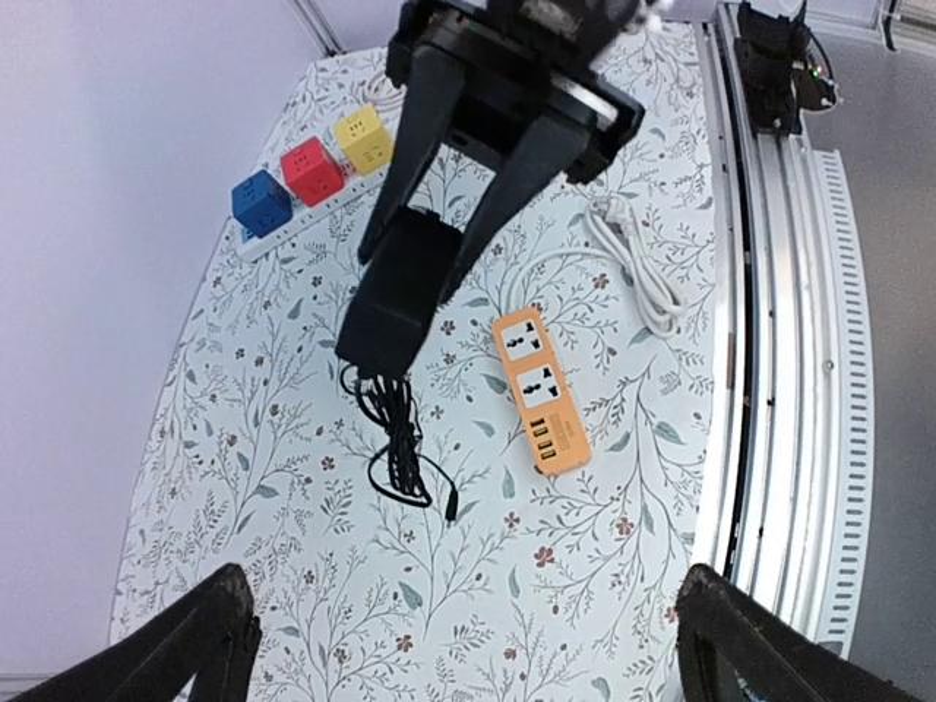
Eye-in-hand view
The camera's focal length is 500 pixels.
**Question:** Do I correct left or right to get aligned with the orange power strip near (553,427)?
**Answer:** In this image, the orange power strip near (553,427) sits on the gripper's right.

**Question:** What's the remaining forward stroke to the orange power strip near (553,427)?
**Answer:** Measured along the approach axis, the fingertips are short of the orange power strip near (553,427) by 30 cm.

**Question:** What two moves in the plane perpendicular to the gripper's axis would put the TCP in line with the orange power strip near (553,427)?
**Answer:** The in-plane displacement from the gripper axis to the orange power strip near (553,427) amounts to 8 cm to the right and 16 cm down.

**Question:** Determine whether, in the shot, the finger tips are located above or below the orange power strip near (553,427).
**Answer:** The finger tips appear below the orange power strip near (553,427) in the shot.

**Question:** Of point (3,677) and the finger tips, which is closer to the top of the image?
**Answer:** The finger tips are closer to the top edge than point (3,677).

